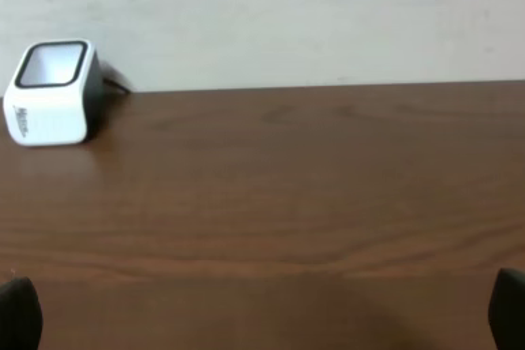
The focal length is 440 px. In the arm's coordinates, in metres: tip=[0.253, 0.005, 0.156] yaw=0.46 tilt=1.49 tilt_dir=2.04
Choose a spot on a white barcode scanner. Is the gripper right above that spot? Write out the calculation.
White barcode scanner: at (53, 94)
Where the gripper would land: below the picture
Offset right in the picture ≈ -0.228 m
Offset up in the picture ≈ 0.375 m
Picture right, in the arm's axes = (cos(yaw), sin(yaw)) = (cos(0.46), sin(0.46)) = (0.896, 0.444)
Picture up, in the arm's axes = (-sin(yaw), cos(yaw)) = (-0.444, 0.896)
Move = offset right * picture right + offset up * picture up = -0.228 * (0.896, 0.444) + 0.375 * (-0.444, 0.896) = (-0.371, 0.235) m
Target = tip + move = (0.253, 0.005) + (-0.371, 0.235) = (-0.118, 0.240) m
Length of the move = sqrt((-0.371)^2 + 0.235^2) = 0.439 m
Lined up (within 0.02 m)? 0.439 >= 0.02, so no
